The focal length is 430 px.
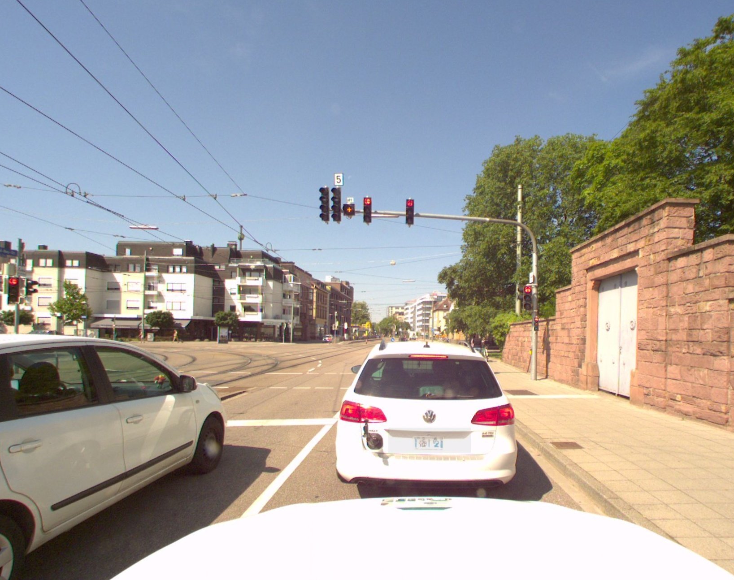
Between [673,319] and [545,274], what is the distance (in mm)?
14385

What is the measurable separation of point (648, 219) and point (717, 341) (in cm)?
302

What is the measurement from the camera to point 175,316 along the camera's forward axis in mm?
66395

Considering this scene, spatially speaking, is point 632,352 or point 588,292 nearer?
point 632,352

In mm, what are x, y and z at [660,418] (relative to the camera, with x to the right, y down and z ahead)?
(4875, 2096, 6593)

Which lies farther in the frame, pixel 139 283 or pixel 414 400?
pixel 139 283

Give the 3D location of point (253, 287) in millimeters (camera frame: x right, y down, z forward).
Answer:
(-18098, -61, 73710)

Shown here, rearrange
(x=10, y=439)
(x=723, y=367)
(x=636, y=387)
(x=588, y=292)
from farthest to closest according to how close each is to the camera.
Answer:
1. (x=588, y=292)
2. (x=636, y=387)
3. (x=723, y=367)
4. (x=10, y=439)

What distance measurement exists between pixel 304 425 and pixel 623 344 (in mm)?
7408

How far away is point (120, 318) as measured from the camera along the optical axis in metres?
67.3

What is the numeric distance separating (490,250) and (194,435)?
2199 cm

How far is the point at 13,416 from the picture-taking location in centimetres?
270

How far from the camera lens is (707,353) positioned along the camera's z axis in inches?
246

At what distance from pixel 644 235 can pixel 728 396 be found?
11.9 ft

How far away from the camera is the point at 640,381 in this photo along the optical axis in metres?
8.04

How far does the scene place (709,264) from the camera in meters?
6.34

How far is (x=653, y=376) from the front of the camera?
761 centimetres

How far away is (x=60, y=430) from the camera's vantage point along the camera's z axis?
9.65 feet

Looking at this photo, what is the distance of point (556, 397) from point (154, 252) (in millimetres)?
73660

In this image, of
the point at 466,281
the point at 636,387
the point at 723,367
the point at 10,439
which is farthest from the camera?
the point at 466,281

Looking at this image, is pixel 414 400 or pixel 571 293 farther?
pixel 571 293

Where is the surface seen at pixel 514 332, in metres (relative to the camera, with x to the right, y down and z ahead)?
(6.89, 1.95, 19.40)

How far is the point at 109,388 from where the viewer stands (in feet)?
11.7
